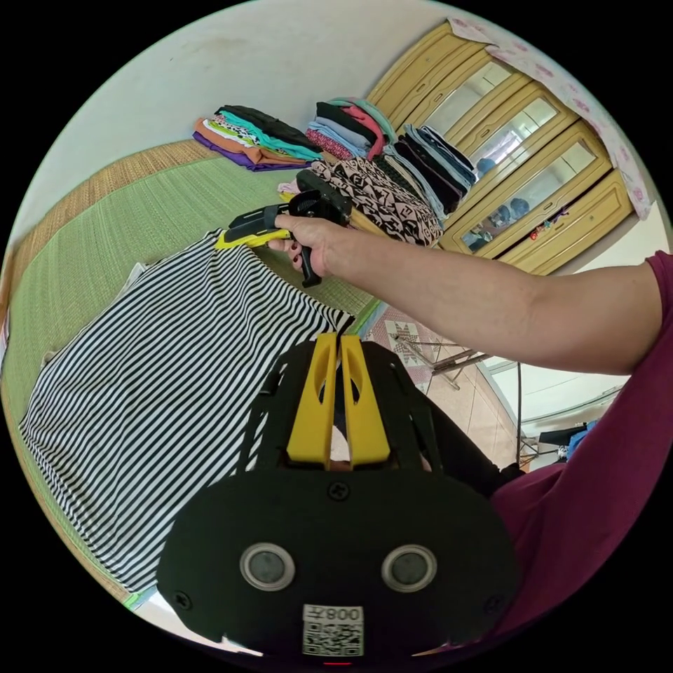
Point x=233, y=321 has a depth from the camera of 38 centimetres.
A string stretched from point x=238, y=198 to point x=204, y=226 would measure 21 centimetres.
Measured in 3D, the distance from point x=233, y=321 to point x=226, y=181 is 66 centimetres.
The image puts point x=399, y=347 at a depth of 187 centimetres.
